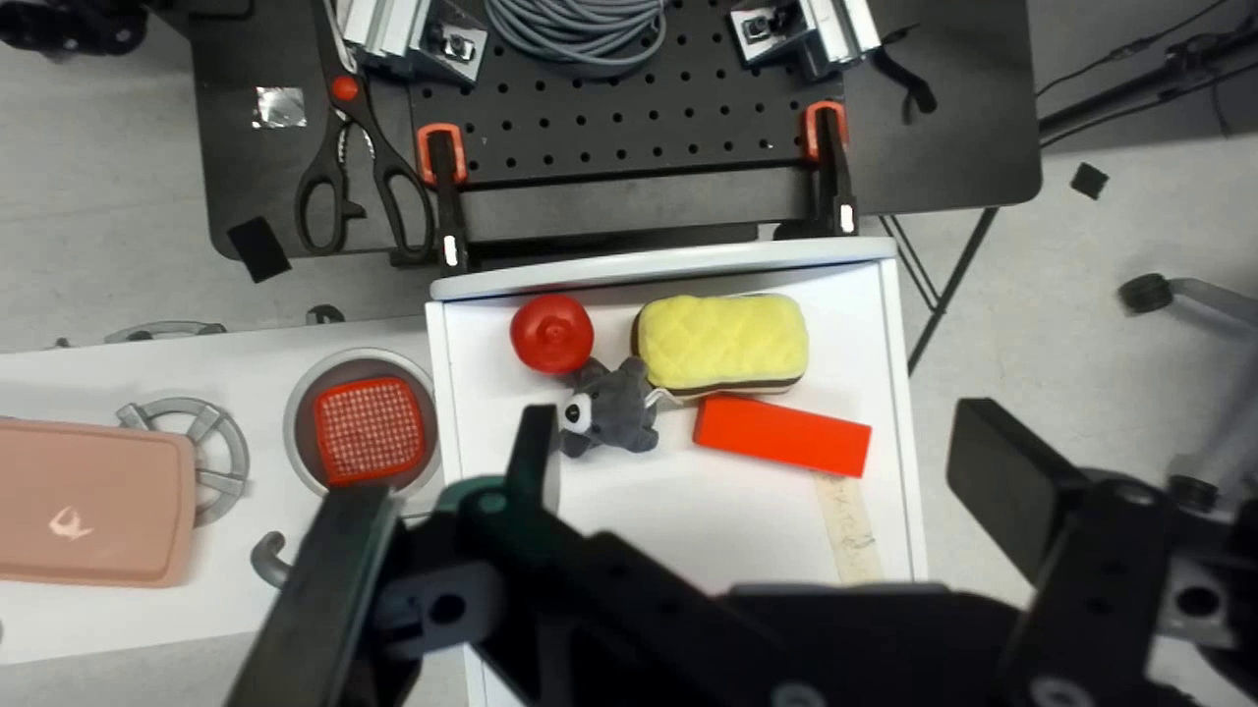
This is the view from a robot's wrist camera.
Question: Supposing the image were spun a quarter turn four times, would the red pepper @ (551, 334) lie to the left or right of the red-orange block @ (784, 434)?
Answer: left

Question: If someone meant to list the red-orange block @ (784, 434) and the red pepper @ (551, 334) from left to right but mistakenly went right to left, which would they name first, the red pepper @ (551, 334) or the red-orange block @ (784, 434)?
Answer: the red-orange block

